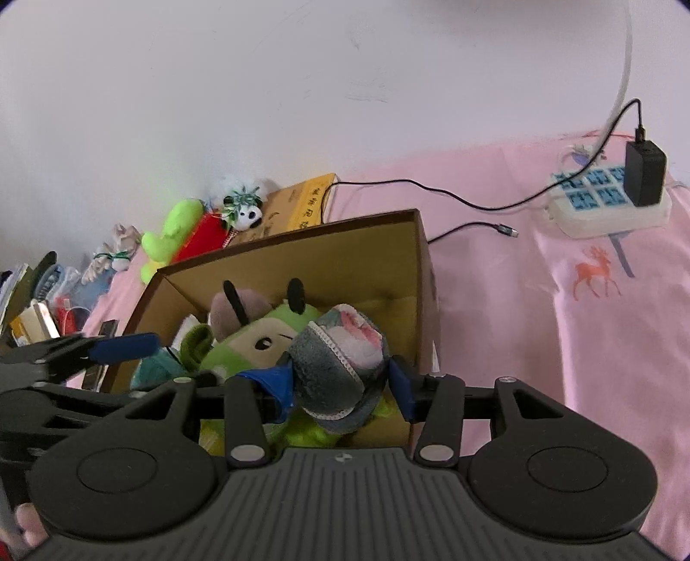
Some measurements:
Operator: Distance from camera: which is greater, the spot at pixel [330, 194] or the grey plush slipper at pixel [341, 358]?
Robot: Probably the spot at pixel [330, 194].
Operator: Distance from camera: which is greater, the power strip at pixel [608, 203] or the spot at pixel [327, 94]?
Robot: Probably the spot at pixel [327, 94].
Operator: Distance from camera: which is greater, the spot at pixel [299, 116] or the spot at pixel [534, 440]?
Robot: Probably the spot at pixel [299, 116].
Operator: Distance from camera: which is greater, the spot at pixel [428, 297] or the spot at pixel [163, 54]?
Robot: Probably the spot at pixel [163, 54].
Operator: Next, the distance between the spot at pixel [299, 116] and the power strip at pixel [608, 203]. Measure in mm.
Robot: 455 mm or so.
